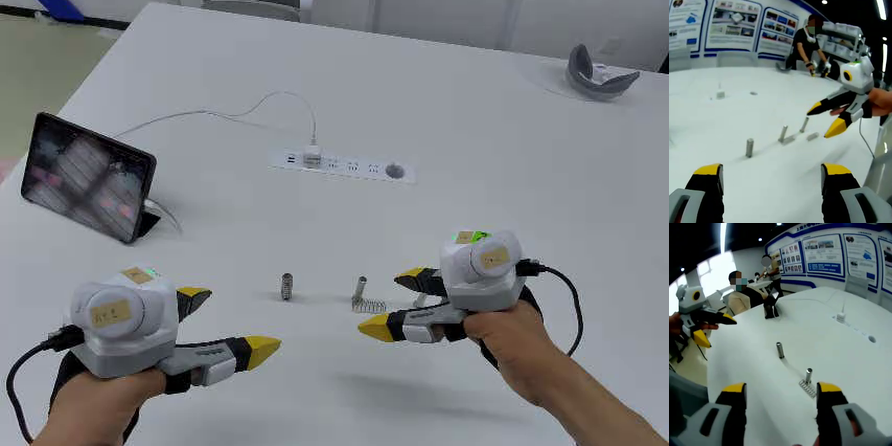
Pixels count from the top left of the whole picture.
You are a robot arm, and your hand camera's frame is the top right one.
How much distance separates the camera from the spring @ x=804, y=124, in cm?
~38.1 centimetres.

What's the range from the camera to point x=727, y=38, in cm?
~160.1 centimetres.

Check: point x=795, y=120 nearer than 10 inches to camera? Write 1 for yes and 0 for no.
0

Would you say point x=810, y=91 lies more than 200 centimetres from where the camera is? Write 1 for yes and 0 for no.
0

